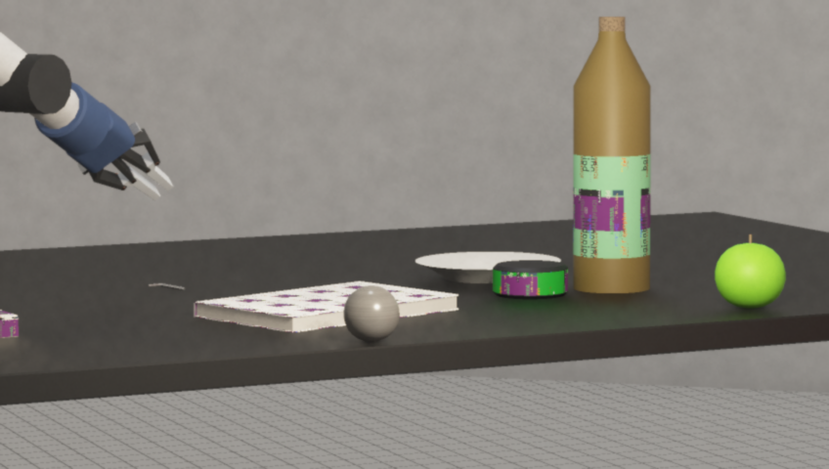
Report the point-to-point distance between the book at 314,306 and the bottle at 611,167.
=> roughly 0.4 metres
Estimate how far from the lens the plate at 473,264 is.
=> roughly 3.3 metres
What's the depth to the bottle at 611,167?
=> roughly 3.0 metres
